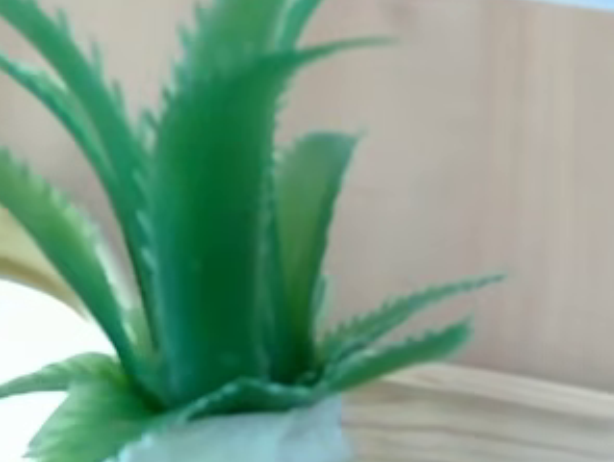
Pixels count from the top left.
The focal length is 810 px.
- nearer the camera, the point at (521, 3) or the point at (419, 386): the point at (419, 386)
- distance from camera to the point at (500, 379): 236 mm
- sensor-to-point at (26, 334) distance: 272 mm
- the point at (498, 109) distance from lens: 294 mm
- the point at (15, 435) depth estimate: 261 mm
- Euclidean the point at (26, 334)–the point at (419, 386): 132 mm
